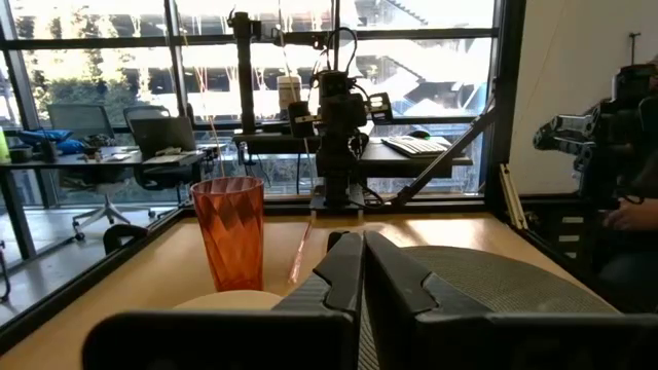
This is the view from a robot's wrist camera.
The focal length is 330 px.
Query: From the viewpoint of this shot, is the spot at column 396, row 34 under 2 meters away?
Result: Nope.
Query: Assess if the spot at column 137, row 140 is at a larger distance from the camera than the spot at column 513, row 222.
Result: Yep.
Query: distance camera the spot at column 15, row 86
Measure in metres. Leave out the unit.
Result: 3.37
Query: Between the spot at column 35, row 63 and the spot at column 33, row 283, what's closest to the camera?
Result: spot at column 33, row 283
